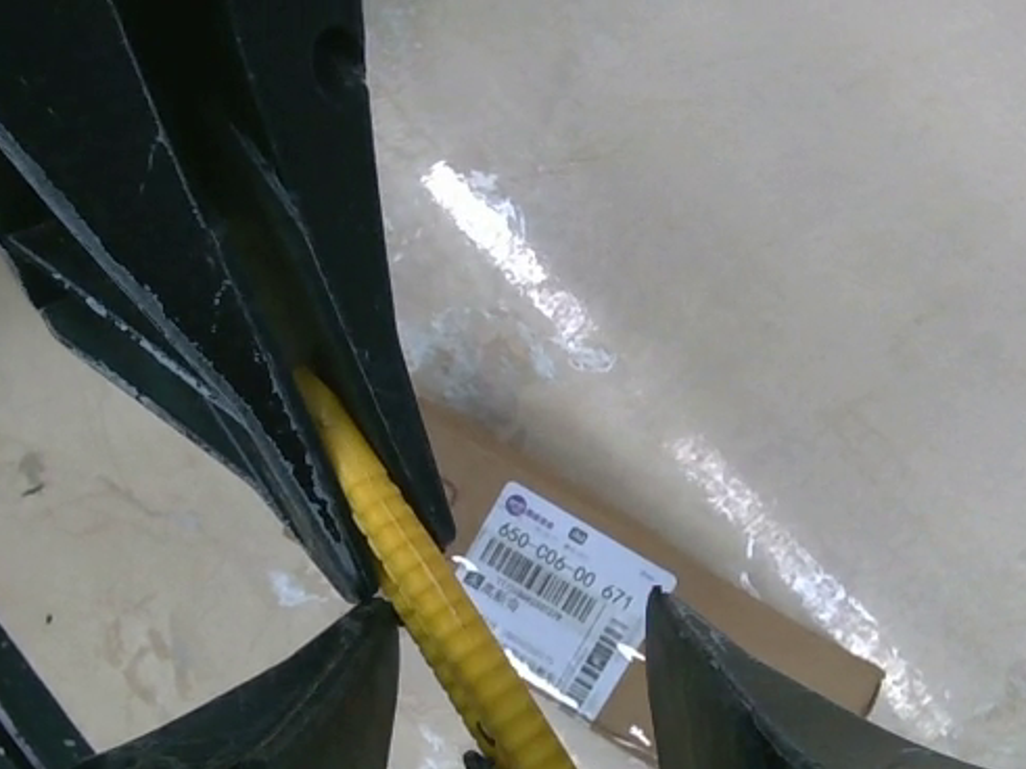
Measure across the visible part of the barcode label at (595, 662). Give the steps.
True size ≈ 3.6 cm
Endpoints: (572, 700), (622, 621)
Apparent size = √((622 - 572)² + (700 - 621)²) = 93 px
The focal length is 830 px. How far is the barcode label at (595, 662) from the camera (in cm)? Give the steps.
Distance = focal length × true size / apparent size = 830 × 3.6 / 93 = 32.1 cm
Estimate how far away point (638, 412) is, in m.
0.383
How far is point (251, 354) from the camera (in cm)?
11.4
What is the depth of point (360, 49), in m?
0.108
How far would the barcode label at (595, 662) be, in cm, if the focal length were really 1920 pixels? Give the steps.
Distance = focal length × true size / apparent size = 1920 × 3.6 / 93 = 74.3 cm
